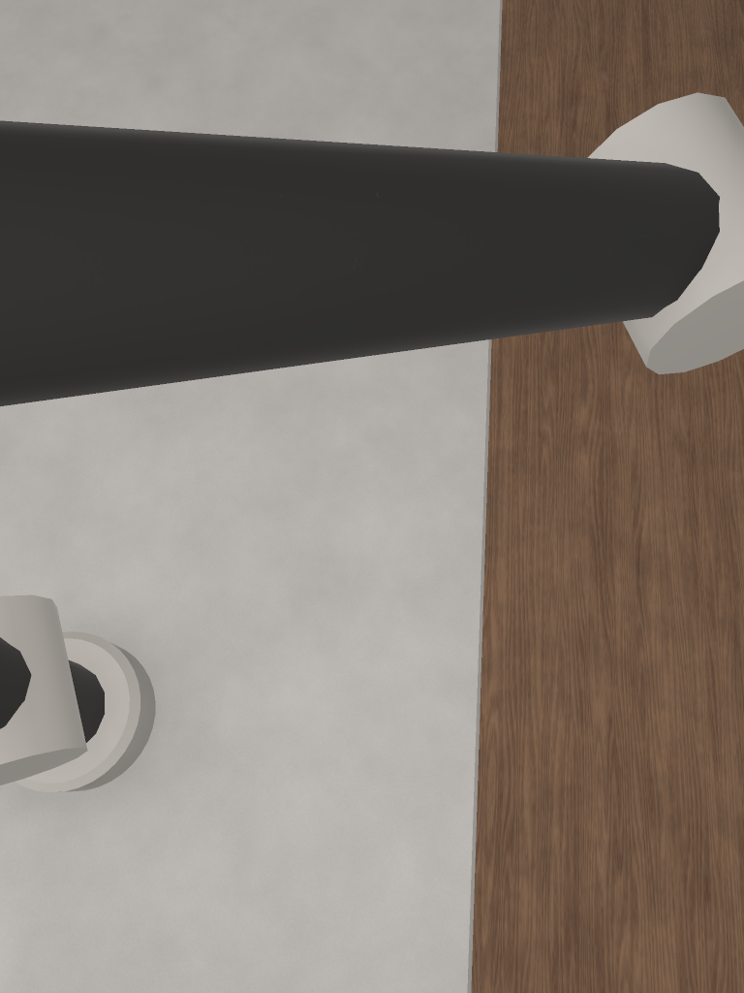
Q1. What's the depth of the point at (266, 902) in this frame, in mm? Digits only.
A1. 374

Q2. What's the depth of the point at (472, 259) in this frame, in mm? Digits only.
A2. 161

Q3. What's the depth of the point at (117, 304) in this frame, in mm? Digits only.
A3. 118

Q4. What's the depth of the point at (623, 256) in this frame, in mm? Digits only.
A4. 192

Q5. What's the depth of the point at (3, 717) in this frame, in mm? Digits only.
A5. 276

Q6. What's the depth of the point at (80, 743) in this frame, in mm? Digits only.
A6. 301

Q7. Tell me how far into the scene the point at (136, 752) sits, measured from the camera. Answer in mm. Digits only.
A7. 383

